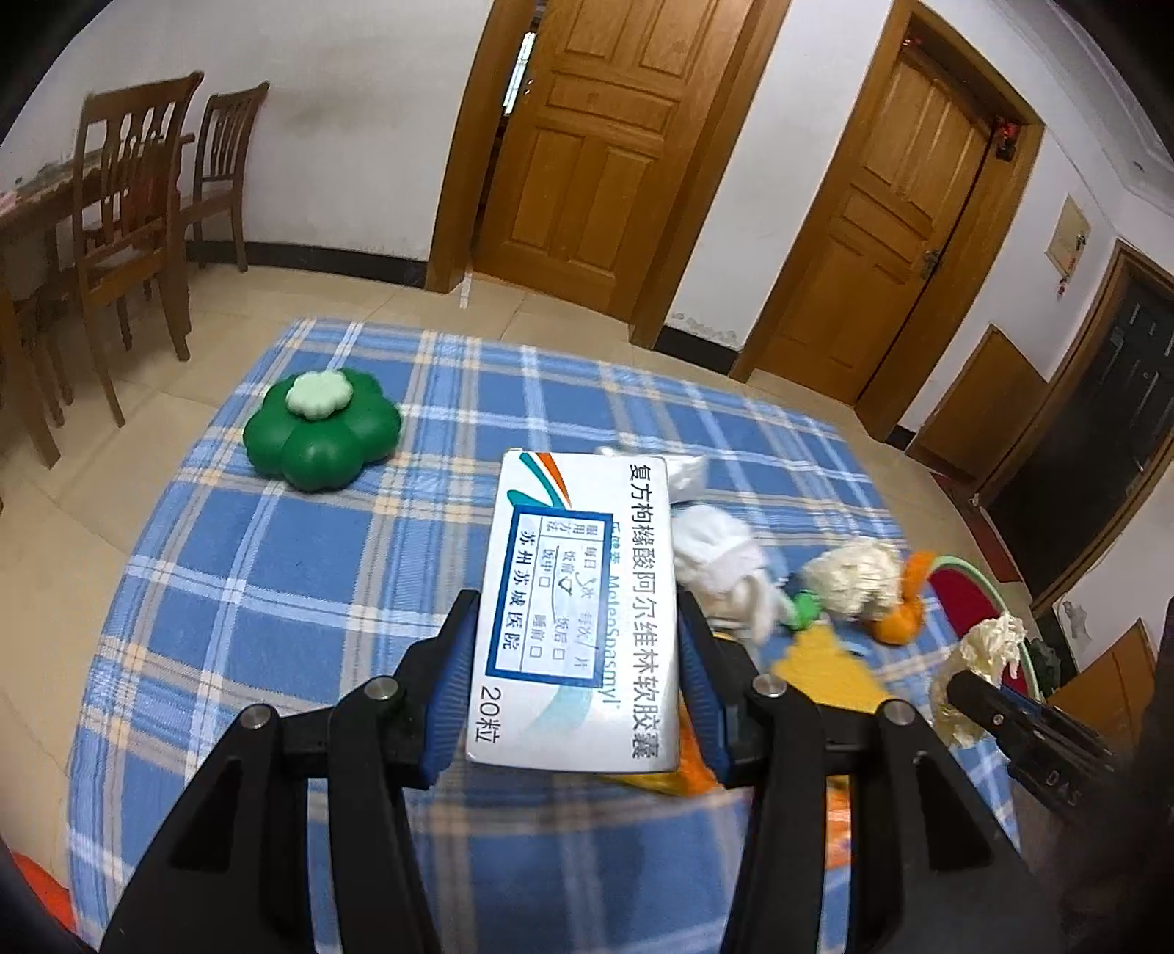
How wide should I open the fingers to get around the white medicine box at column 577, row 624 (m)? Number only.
0.05
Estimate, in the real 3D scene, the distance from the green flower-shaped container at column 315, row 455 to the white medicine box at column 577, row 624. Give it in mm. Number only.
174
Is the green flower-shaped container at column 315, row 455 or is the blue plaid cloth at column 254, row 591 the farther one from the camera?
green flower-shaped container
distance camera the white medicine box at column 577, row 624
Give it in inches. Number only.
4
